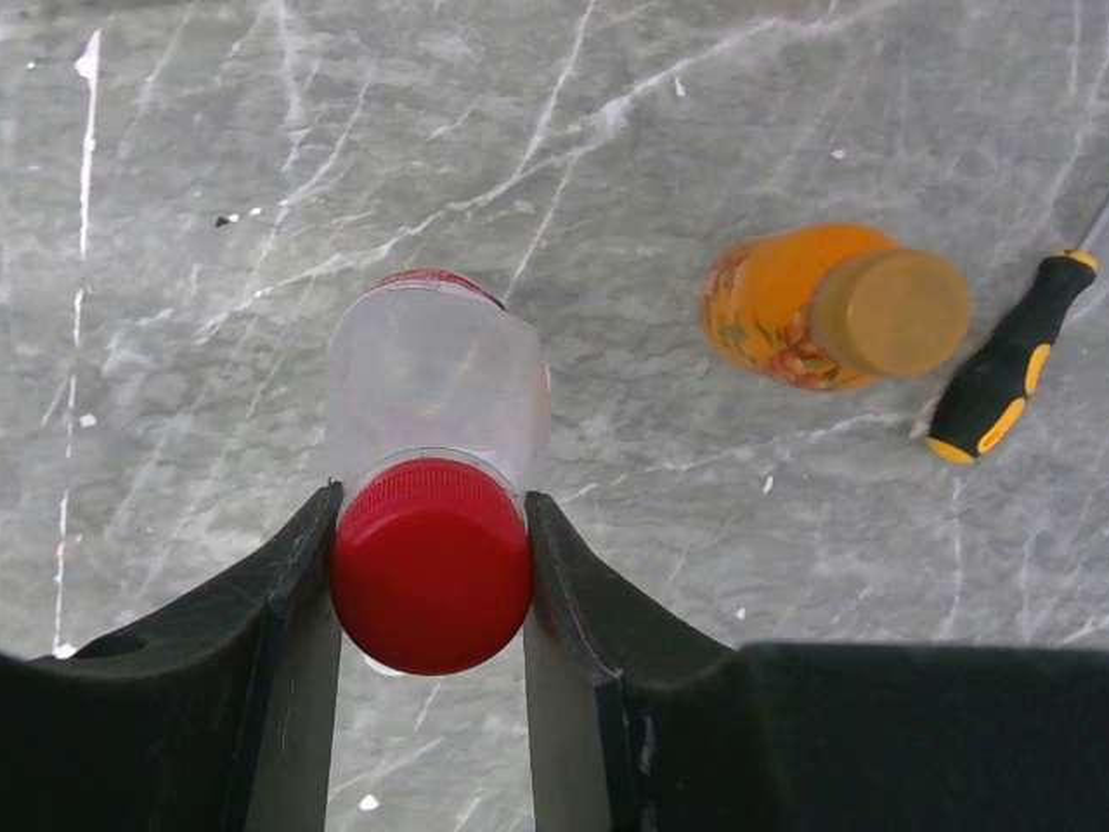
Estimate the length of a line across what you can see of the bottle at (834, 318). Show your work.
True span ~ 5.9 cm
Edges: (834, 224), (834, 389)
Apparent span = 389 - 224 = 165 px
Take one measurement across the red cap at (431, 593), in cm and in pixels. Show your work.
True span ~ 3.4 cm
Edges: (431, 460), (431, 675)
Apparent span = 675 - 460 = 215 px
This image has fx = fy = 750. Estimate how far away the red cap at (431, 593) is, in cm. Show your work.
Distance from the camera = focal length * true span / apparent span = 750 * 3.4 / 215 = 11.9 cm
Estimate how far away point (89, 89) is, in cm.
33.4
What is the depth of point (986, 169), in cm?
33.3
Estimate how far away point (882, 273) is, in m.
0.227
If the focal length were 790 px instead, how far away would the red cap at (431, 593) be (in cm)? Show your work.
Distance from the camera = focal length * true span / apparent span = 790 * 3.4 / 215 = 12.5 cm
